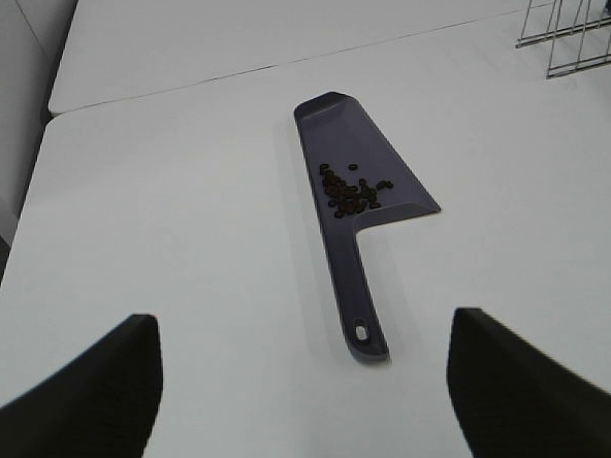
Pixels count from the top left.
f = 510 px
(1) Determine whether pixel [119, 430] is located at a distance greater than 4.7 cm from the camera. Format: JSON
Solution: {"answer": true}
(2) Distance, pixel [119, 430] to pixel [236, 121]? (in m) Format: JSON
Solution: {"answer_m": 0.534}
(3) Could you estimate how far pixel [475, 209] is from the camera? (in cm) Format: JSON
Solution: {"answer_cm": 46.9}
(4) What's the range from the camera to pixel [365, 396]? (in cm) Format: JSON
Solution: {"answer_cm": 37.3}
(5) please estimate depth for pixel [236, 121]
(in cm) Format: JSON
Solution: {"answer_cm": 60.1}
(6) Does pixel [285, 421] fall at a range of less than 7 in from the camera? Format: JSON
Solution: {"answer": false}
